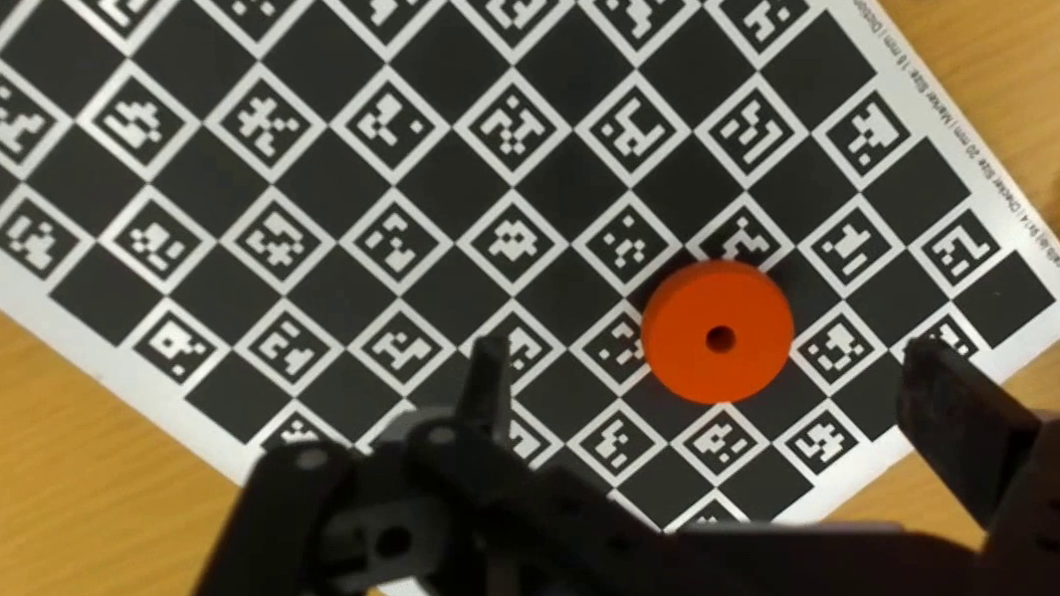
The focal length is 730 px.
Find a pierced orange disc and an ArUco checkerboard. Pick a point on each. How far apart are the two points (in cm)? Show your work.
Pierced orange disc: at (700, 309), depth ≈ 17.5 cm
ArUco checkerboard: at (567, 276), depth ≈ 18.3 cm
Gap in the image plane ≈ 3.3 cm
Depth gap = 18.3 − 17.5 = 0.8 cm
Straight-line distance = √(gap in the image plane² + depth gap²) = √(3.3² + 0.8²) = 3.4 cm
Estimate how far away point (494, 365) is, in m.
0.139
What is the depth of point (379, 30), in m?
0.162
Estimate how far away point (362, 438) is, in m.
0.195
